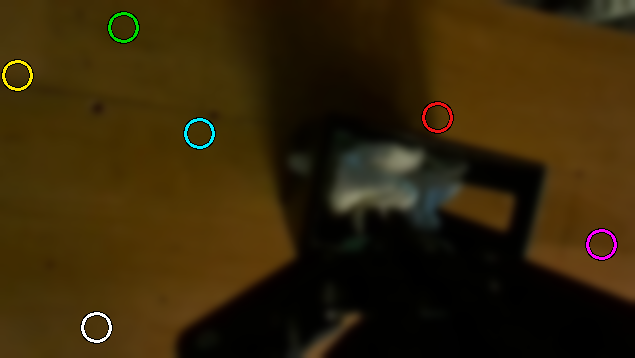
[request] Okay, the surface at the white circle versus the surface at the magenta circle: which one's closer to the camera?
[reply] The surface at the white circle.
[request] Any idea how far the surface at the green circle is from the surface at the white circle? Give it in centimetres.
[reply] About 24.8 centimeters.
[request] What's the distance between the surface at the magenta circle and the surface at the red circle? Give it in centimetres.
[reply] About 23.2 centimeters.
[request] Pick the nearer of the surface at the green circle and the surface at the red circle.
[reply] The surface at the green circle.
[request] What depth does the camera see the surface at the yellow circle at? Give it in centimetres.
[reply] About 27.9 centimeters.
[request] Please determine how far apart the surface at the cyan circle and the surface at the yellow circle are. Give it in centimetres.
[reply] About 14.0 centimeters.
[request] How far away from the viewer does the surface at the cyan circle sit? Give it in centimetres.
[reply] About 30.6 centimeters.
